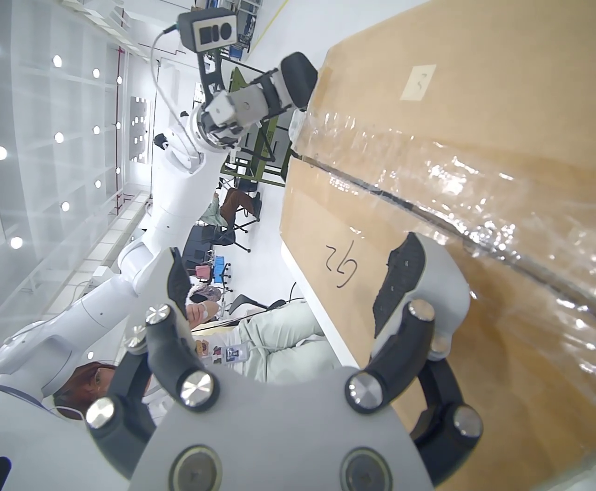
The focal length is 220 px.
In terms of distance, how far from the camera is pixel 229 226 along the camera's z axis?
3.090m

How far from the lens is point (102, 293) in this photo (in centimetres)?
43.1

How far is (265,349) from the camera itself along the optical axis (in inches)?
36.28

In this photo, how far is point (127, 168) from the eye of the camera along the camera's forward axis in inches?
234.47

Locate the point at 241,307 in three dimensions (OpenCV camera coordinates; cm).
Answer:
(-25.1, 37.6, 119.8)

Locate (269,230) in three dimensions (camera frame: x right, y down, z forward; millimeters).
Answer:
(-223, -86, 2634)

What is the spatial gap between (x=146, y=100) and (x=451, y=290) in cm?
762.8

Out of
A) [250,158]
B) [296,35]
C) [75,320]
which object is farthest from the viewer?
[296,35]

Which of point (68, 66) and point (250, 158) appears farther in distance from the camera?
point (68, 66)

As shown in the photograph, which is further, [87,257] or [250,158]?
[87,257]

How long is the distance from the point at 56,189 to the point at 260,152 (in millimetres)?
5226

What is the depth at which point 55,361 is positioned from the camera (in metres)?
0.395

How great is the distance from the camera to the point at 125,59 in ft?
17.394

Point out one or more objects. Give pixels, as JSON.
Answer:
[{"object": "cardboard", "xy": [489, 115]}]

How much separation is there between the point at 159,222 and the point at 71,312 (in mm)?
260

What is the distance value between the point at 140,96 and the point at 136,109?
37.2cm

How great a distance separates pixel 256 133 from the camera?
1.785 metres

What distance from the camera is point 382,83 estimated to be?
0.170 metres
